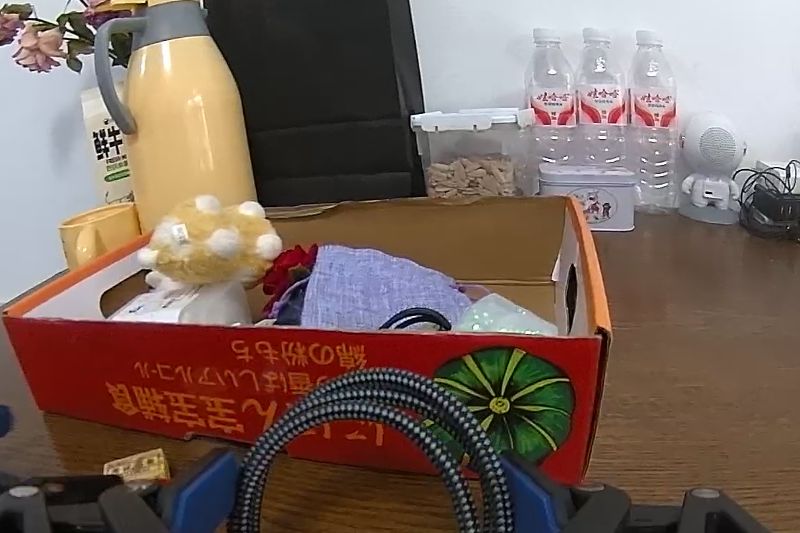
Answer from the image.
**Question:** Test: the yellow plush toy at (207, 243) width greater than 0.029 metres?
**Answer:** Yes

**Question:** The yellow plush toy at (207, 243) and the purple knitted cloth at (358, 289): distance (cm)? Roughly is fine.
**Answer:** The distance is about 10 centimetres.

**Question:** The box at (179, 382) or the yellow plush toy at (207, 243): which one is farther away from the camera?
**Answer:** I'd go with the yellow plush toy.

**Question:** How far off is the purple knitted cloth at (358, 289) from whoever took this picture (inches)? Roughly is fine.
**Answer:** Close to 12 inches.

